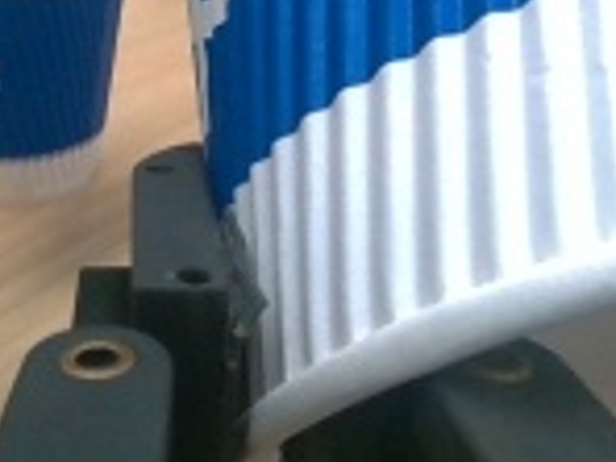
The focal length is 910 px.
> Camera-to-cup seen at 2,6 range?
The scene depth at the cup seen at 2,6 is 22.6 cm.
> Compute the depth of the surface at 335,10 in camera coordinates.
Along the camera's viewing axis, the surface at 335,10 is 8.9 cm out.
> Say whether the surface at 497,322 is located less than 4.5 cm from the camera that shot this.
No
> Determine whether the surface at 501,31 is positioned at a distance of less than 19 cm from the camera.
Yes
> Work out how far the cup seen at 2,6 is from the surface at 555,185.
The Euclidean distance from the cup seen at 2,6 to the surface at 555,185 measures 18.8 cm.
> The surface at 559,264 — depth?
The camera sees the surface at 559,264 at a depth of 7.3 cm.
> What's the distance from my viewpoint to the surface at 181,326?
The surface at 181,326 has a depth from the camera of 8.3 cm.
